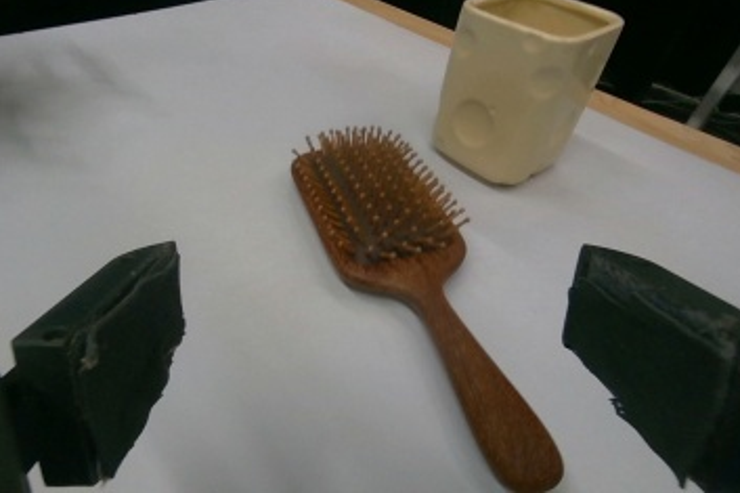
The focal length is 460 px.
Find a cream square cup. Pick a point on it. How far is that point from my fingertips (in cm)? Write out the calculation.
Where the fingertips would meet: pixel (362, 267), depth ≈ 11.2 cm
Cream square cup: pixel (525, 84), depth ≈ 27.4 cm
Forward = object depth - fingertip depth = 27.4 - 11.2 = 16.2 cm
Right of the fingertips ≈ 11.1 cm
Down from the fingertips ≈ -10.1 cm
Straight-line distance = √(forward² + right² + down²) = √(16.2² + 11.1² + (-10.1)²) = 22.1 cm
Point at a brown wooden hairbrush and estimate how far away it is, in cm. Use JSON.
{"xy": [386, 227], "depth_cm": 25.6}
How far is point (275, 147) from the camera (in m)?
0.355
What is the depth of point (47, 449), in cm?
6.4
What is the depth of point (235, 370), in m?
0.219
